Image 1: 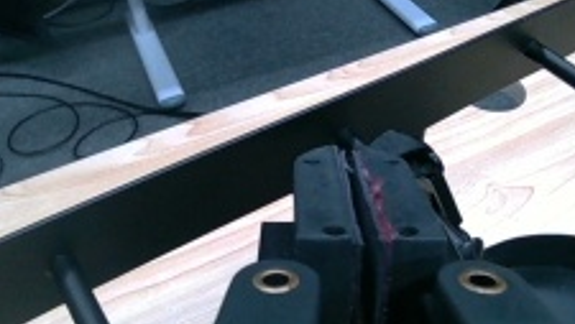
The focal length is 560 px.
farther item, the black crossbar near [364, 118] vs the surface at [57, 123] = surface at [57, 123]
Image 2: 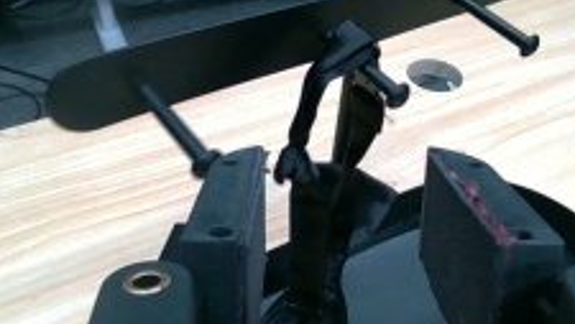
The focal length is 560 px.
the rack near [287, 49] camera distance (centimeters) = 18.5
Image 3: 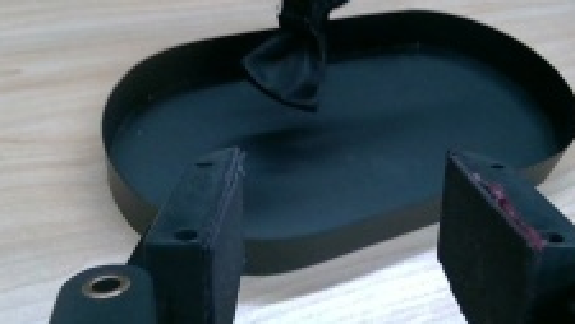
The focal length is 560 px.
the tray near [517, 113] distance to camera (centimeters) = 38.4
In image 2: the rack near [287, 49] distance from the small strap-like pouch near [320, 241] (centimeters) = 8.3
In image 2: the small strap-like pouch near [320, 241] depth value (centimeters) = 22.8
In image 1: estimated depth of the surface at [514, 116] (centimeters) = 40.1
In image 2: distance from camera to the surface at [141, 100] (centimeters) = 16.3
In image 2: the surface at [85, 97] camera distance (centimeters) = 15.2
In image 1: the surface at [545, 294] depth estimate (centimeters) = 29.8
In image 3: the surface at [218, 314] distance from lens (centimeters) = 7.9
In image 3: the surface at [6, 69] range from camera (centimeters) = 33.9
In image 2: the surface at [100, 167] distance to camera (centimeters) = 39.8
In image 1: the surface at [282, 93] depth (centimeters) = 43.5
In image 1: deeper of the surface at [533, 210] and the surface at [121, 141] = surface at [121, 141]
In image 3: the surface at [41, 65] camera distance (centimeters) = 34.8
